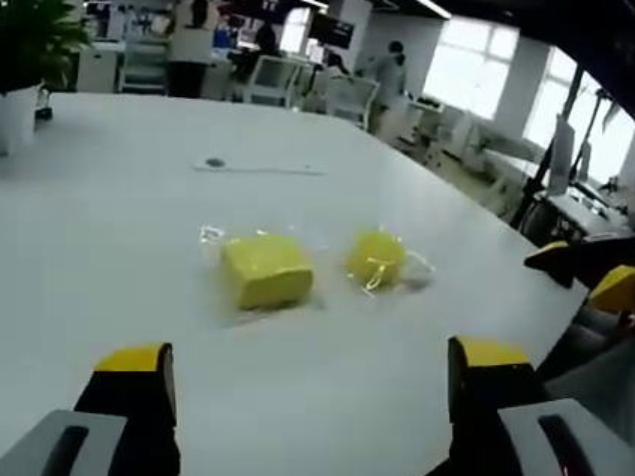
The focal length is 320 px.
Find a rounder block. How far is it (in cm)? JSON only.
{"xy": [375, 258], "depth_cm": 39.2}
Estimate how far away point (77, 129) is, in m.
0.583
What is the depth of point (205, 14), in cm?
238.3
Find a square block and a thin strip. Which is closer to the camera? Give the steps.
Square block: pixel (267, 270), depth ≈ 31.2 cm
Thin strip: pixel (261, 171), depth ≈ 63.2 cm
Depths: 31.2 < 63.2
Closer to the camera: square block
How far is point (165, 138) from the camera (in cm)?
66.0
